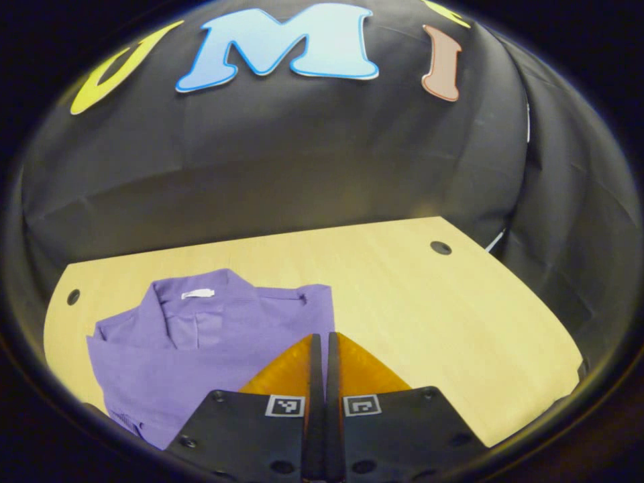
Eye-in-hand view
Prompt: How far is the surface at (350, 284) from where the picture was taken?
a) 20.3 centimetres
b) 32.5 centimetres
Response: b

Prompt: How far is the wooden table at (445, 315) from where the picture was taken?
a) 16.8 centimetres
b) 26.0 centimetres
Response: b

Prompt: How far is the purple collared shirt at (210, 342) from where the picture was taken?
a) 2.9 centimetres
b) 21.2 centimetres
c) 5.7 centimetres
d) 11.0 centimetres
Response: b

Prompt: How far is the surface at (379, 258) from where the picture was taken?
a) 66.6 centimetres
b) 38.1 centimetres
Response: b

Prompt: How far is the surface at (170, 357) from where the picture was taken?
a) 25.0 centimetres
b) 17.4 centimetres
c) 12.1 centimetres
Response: b

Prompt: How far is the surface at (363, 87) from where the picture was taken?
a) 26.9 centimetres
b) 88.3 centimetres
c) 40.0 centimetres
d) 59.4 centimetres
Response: a

